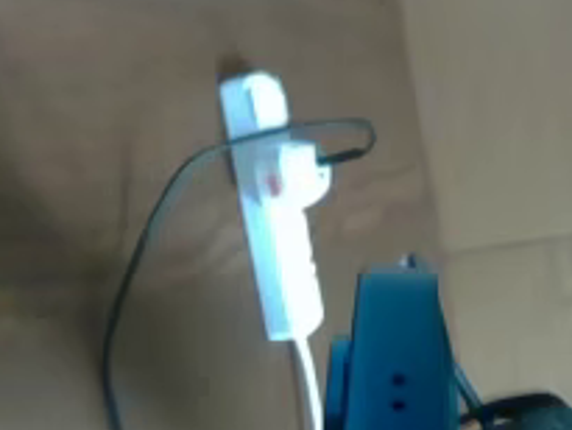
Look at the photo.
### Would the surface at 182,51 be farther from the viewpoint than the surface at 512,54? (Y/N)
N

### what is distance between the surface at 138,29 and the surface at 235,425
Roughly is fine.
~11 in

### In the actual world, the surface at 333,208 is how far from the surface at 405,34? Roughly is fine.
~13 in

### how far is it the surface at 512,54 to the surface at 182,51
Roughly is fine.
~19 in

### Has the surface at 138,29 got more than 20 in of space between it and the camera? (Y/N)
Y

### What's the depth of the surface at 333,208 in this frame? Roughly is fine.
~33 in

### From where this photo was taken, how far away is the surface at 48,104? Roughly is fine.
~21 in

